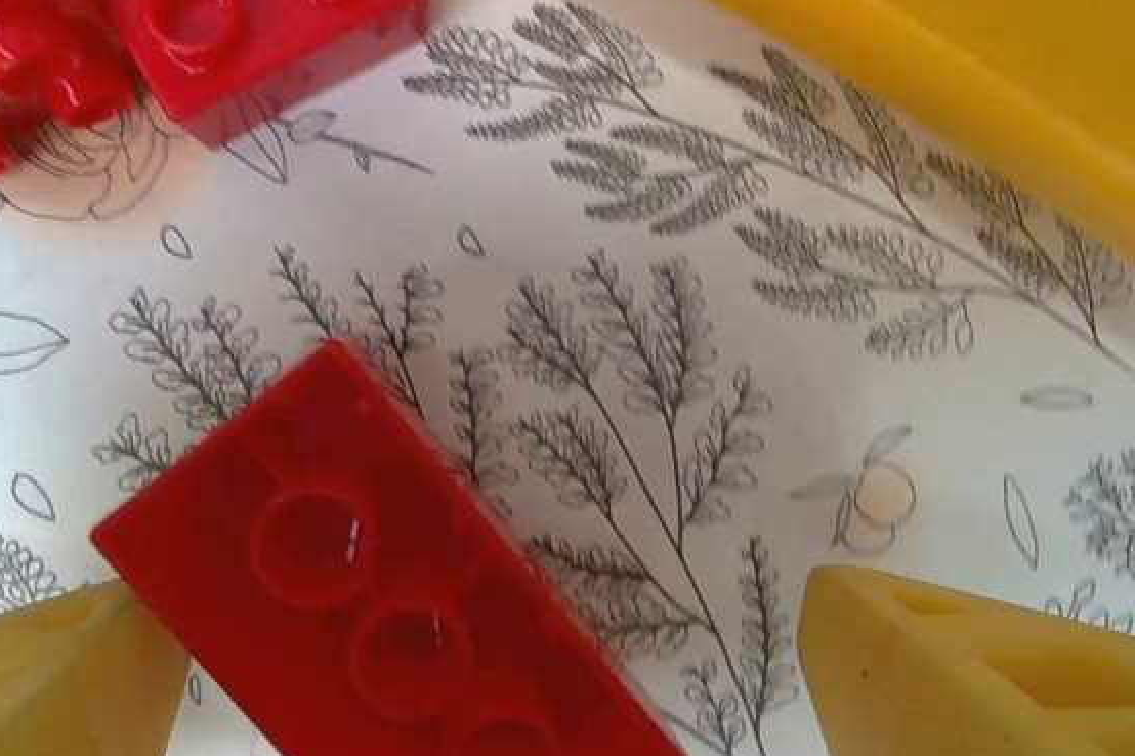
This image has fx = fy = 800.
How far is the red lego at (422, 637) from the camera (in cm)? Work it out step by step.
Actual size ≈ 3.3 cm
Opposite edges: (282, 753), (524, 553)
Size in the image = √((524 - 282)² + (753 - 553)²) = 314 px
Depth = focal length · actual size / size in the image = 800 · 3.3 / 314 = 8.4 cm
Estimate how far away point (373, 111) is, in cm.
10.4
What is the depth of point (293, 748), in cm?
8.3
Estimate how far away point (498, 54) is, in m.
0.106
